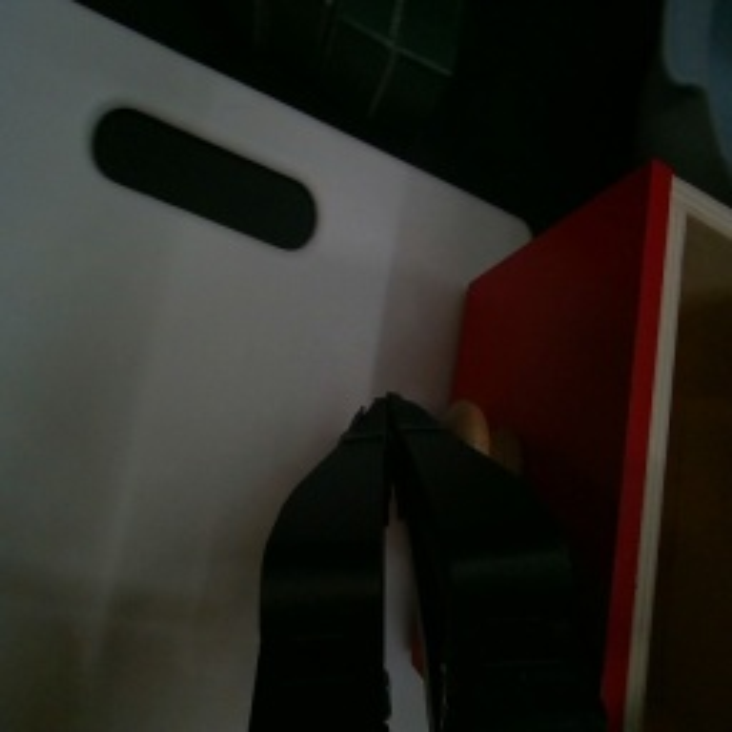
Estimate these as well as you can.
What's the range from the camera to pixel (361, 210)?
I'd estimate 0.211 m.
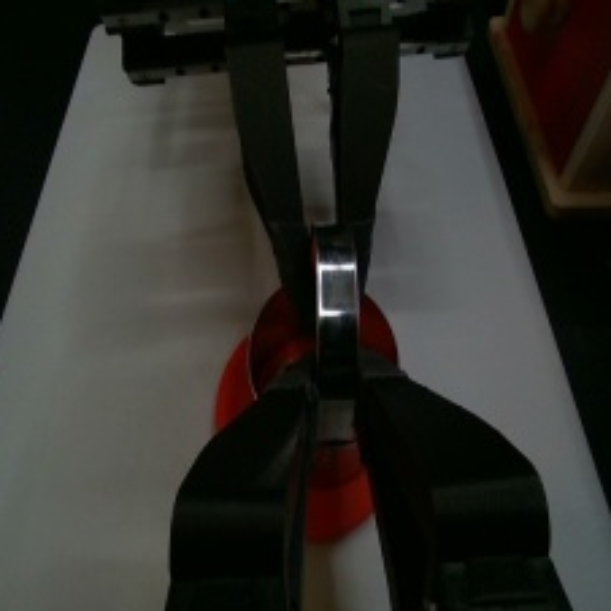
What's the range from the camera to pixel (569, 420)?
I'd estimate 0.190 m.
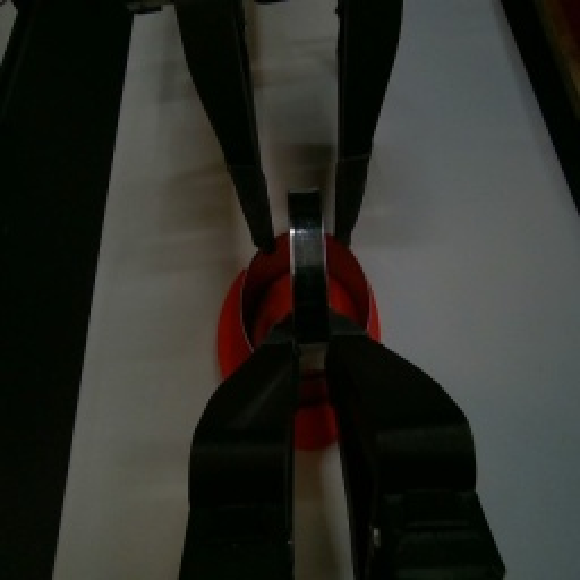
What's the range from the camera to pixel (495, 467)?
I'd estimate 0.157 m.
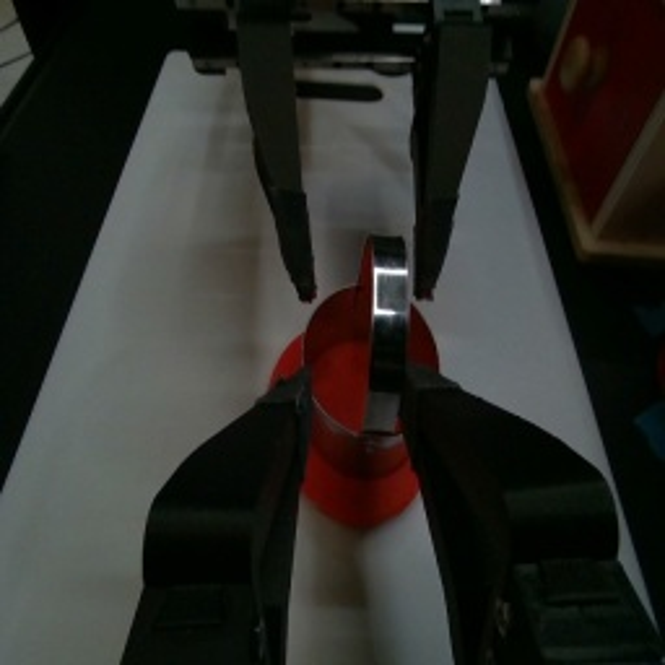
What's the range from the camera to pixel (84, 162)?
I'd estimate 0.280 m.
